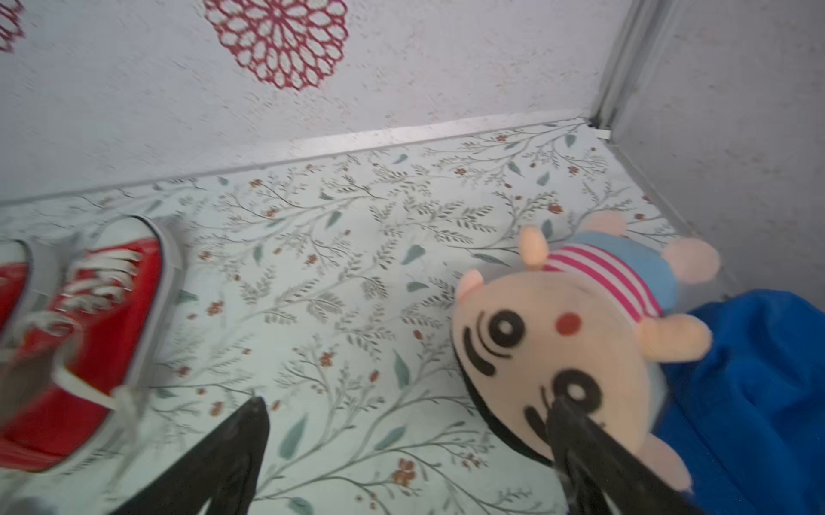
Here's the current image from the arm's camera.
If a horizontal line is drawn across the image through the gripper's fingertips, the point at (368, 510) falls below it.
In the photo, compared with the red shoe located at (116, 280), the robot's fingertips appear lower.
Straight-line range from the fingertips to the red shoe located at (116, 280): 369 millimeters.
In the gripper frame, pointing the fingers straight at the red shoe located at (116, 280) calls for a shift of 308 millimeters left and 71 millimeters down.
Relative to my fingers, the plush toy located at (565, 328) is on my right.
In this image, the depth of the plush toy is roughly 158 millimeters.
